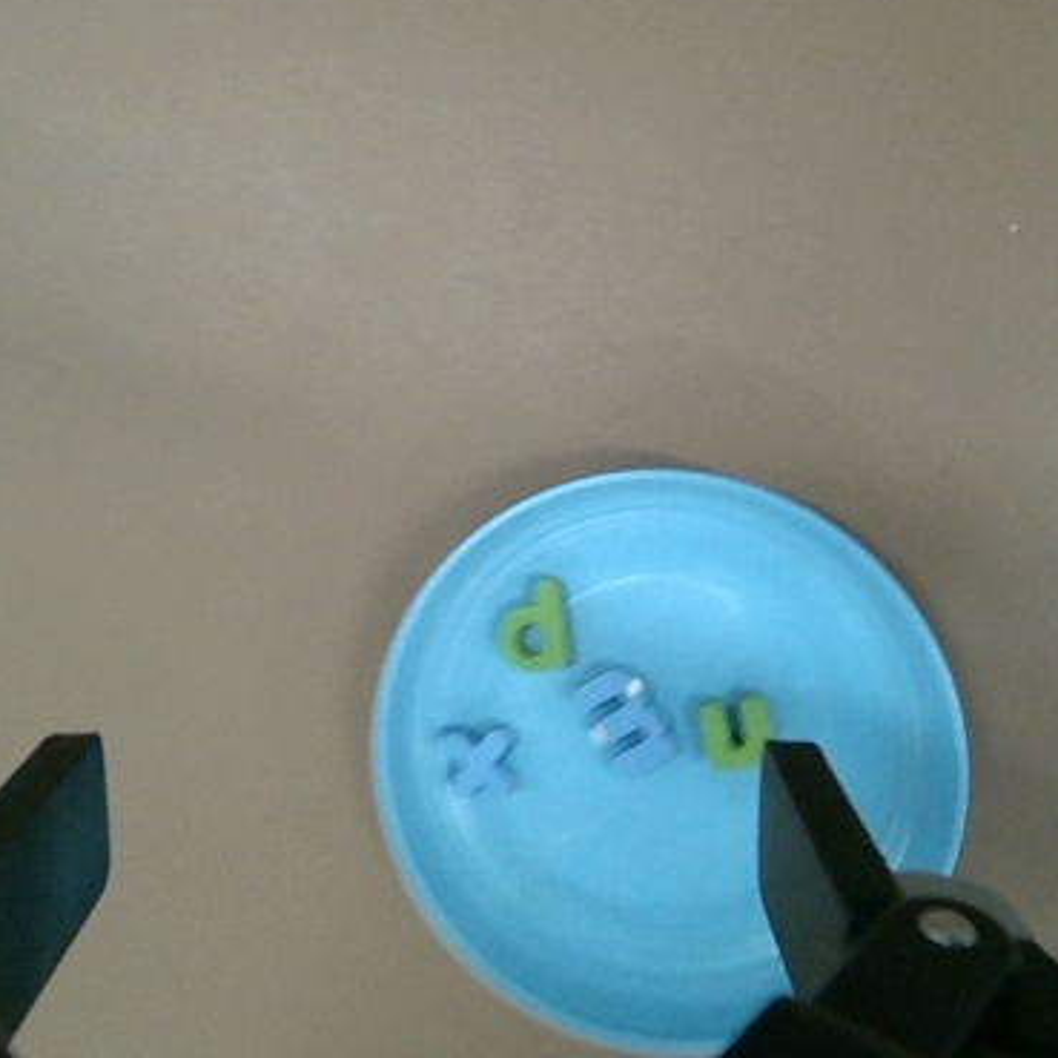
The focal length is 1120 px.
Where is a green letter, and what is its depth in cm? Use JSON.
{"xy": [534, 629], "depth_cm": 40.5}
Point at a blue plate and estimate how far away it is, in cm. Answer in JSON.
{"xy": [592, 678], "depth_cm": 40.1}
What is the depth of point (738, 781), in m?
0.393
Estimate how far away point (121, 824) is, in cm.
43.9
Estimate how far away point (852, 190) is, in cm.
39.0
